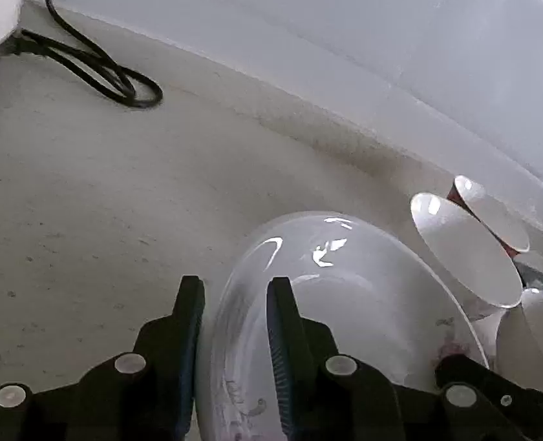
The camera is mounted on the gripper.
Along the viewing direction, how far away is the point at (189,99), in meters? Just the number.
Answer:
0.391
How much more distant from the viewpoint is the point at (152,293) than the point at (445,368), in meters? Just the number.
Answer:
0.051
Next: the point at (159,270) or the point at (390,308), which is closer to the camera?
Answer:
point at (390,308)
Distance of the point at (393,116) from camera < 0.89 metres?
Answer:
yes
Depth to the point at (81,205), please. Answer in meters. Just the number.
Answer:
0.226
